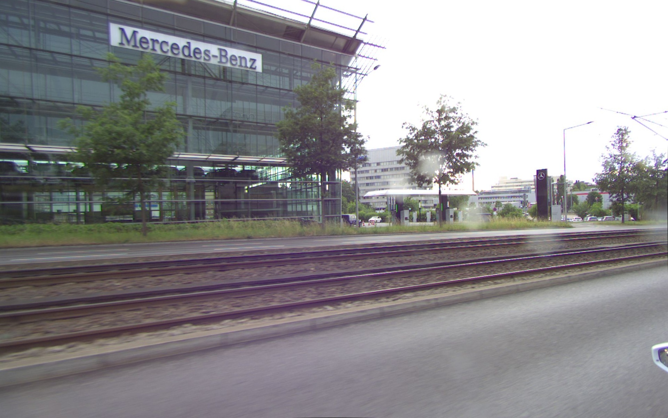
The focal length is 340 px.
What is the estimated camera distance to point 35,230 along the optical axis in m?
17.6

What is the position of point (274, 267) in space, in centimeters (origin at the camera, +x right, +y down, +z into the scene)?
(-148, 128, 820)

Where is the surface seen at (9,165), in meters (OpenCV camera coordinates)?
(-37.82, -5.11, 39.66)

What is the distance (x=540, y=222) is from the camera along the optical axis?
37.5 metres

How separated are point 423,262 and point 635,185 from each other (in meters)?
52.8

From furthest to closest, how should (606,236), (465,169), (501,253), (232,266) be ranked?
(465,169) > (606,236) > (501,253) > (232,266)

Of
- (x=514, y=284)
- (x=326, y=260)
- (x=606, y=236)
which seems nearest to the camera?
(x=514, y=284)

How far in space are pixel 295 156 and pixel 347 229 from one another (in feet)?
20.6

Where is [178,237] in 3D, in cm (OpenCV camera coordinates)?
(-878, 137, 1902)

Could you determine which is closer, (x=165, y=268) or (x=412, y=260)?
(x=165, y=268)

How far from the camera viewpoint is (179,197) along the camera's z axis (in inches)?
1253

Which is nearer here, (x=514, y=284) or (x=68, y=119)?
(x=514, y=284)

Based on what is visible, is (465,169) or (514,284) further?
(465,169)

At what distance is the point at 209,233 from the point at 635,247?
21.0m

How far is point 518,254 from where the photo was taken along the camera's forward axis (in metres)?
12.1

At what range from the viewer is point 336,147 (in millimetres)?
26501

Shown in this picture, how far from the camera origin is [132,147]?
1828 cm

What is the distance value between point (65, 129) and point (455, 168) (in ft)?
89.7

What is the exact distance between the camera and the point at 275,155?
33.8 m

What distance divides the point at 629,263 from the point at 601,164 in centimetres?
5092

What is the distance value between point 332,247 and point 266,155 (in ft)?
77.6

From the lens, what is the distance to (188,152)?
30.4 meters

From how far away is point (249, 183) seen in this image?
3507 centimetres
